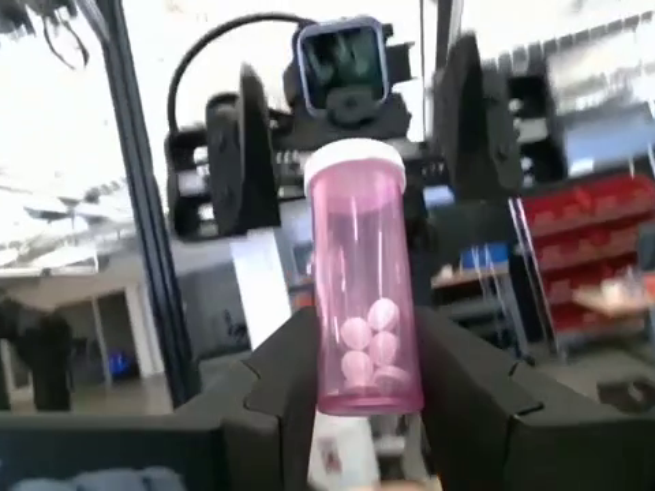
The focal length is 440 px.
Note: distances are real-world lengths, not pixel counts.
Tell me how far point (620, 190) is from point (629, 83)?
93.5 centimetres

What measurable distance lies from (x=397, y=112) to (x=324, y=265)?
0.151 meters

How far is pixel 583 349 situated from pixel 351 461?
2598 millimetres

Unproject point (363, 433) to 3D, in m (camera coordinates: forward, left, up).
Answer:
(2.322, -0.189, -0.991)

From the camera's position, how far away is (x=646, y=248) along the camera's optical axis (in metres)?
2.698

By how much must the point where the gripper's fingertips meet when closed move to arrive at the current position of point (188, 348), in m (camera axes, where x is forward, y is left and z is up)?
(0.534, 0.213, -0.133)

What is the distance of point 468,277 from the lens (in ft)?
13.381

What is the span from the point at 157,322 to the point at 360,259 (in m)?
0.608

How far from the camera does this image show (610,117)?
3901 millimetres

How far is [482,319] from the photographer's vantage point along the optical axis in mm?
4056

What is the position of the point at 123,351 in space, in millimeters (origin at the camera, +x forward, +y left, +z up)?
(4818, 2266, -1173)

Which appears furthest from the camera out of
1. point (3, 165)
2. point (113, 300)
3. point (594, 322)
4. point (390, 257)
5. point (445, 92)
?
point (113, 300)

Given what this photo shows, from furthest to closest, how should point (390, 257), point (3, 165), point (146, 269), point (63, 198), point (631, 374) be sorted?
point (63, 198), point (3, 165), point (631, 374), point (146, 269), point (390, 257)

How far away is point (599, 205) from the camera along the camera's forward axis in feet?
12.298

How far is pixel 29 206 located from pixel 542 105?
4764 millimetres

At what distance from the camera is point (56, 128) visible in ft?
11.449

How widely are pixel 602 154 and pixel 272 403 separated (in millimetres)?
4621

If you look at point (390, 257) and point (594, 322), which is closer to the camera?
point (390, 257)

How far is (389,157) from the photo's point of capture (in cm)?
11.1

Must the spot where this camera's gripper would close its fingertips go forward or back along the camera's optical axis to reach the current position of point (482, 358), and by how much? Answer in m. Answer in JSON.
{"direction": "back", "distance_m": 0.034}

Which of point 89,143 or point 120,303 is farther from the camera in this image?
point 120,303

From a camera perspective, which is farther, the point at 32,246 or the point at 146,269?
the point at 32,246

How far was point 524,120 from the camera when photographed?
20.9 centimetres

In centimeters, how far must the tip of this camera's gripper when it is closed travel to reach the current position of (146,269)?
60.4

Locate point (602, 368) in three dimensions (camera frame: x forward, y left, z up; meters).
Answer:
(3.311, -2.056, -0.925)

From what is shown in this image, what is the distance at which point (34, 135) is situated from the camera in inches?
133.71

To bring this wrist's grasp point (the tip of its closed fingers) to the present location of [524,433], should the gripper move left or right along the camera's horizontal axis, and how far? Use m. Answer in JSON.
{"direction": "right", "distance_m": 0.016}
